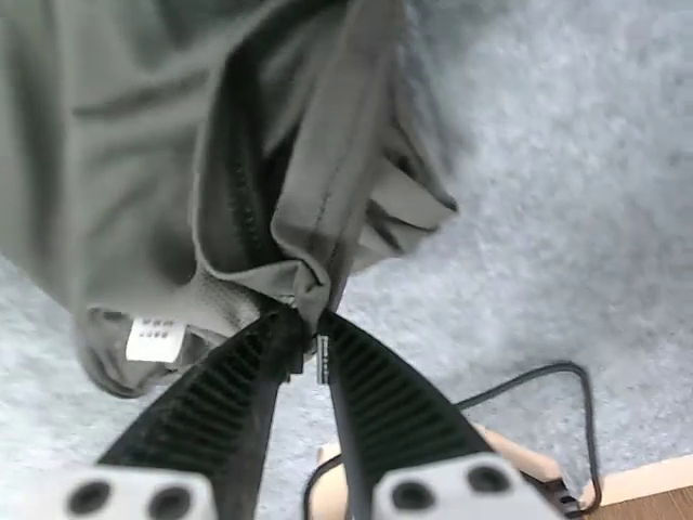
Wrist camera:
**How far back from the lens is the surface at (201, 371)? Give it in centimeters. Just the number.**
10.2

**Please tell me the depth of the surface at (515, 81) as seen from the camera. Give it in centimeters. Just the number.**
16.1

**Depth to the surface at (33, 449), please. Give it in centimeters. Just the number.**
28.2

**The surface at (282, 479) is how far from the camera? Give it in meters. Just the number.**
0.288

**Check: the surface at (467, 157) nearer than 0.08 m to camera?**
no

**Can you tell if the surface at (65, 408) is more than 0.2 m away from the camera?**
yes

